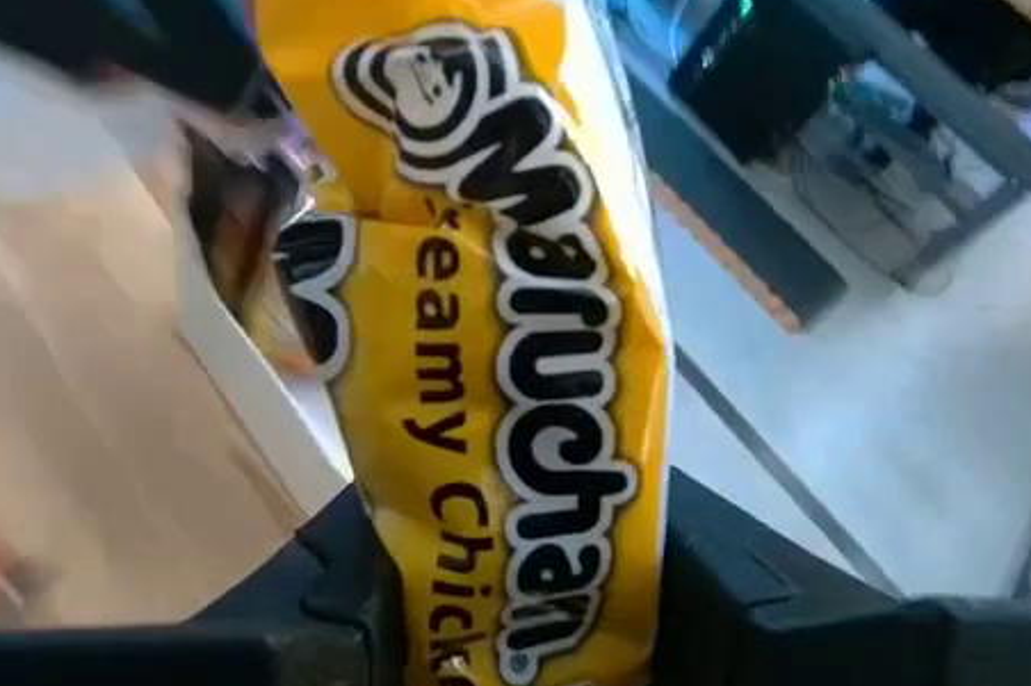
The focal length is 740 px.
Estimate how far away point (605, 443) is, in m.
0.07
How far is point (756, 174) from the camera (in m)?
2.67
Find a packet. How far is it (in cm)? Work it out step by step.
Location: (475, 288)
Edges: (319, 363), (662, 311)
Size in the image = √((662 - 319)² + (363 - 311)²) = 347 px
Real size ≈ 3.1 cm
Depth = focal length · real size / size in the image = 740 · 3.1 / 347 = 6.6 cm
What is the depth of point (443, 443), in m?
0.07
